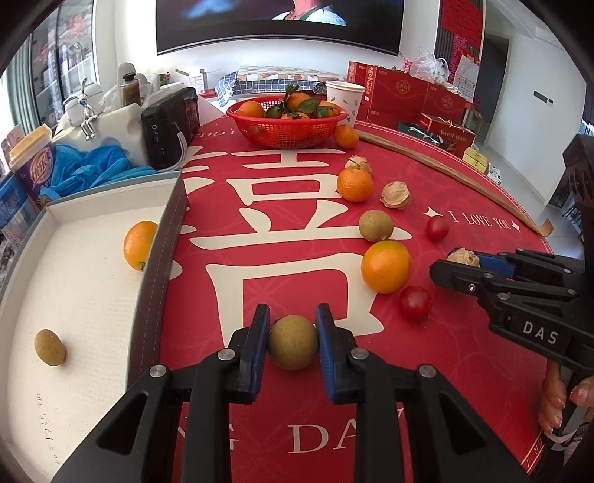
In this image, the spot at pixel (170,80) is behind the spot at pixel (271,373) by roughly 108.4 cm.
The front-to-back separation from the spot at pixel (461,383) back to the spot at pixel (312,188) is 12.2 cm.
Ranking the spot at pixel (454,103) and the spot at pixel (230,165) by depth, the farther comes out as the spot at pixel (454,103).
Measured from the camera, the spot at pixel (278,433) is 9.0 cm away.
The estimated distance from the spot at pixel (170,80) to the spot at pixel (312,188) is 187.3 cm.
